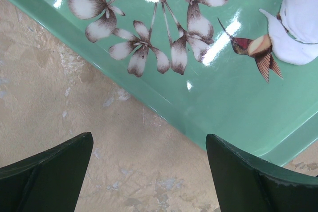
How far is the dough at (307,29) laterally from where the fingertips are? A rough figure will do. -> Roughly 136mm to the right.
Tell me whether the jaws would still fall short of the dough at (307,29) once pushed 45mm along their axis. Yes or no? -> yes
